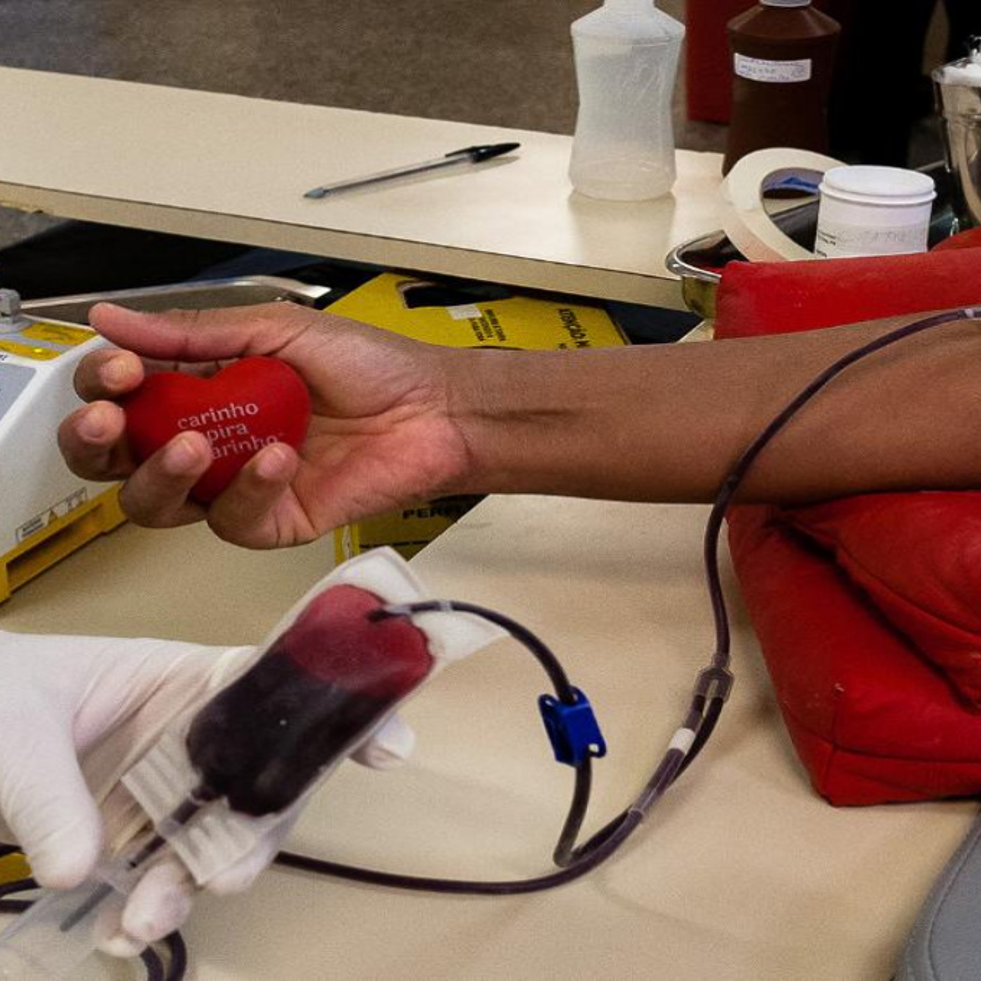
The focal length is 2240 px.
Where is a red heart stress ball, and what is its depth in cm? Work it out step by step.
Pixel: (220, 416)
Opposite edges: (126, 427), (312, 404)
Span in pixels = sqrt((312 - 126)**2 + (427 - 404)**2) = 187 px
Physical span ~ 7.1 cm
Depth = focal length * physical span / span in pixels = 2240 * 7.1 / 187 = 85.0 cm
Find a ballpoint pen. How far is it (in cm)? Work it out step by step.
Pixel: (419, 168)
Opposite edges: (302, 195), (520, 143)
Span in pixels = sqrt((520 - 302)**2 + (195 - 143)**2) = 224 px
Physical span ~ 13.5 cm
Depth = focal length * physical span / span in pixels = 2240 * 13.5 / 224 = 135.0 cm
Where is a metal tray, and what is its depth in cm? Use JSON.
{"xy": [802, 227], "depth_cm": 117.8}
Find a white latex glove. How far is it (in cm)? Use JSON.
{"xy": [36, 742], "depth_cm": 74.1}
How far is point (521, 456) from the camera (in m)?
0.926
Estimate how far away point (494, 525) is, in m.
0.956
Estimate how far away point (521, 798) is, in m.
0.802
